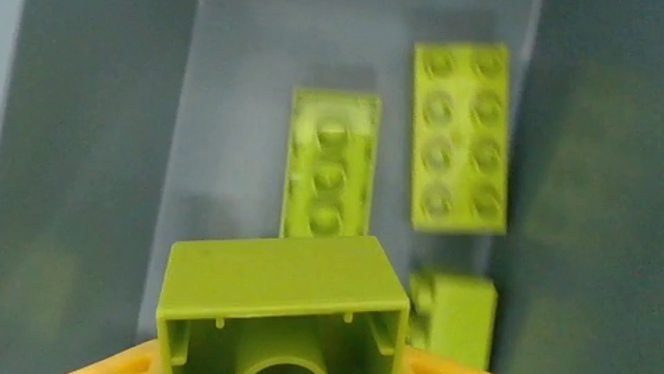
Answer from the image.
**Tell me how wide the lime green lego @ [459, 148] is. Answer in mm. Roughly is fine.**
~31 millimeters

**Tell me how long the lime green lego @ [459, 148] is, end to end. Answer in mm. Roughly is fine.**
~64 millimeters

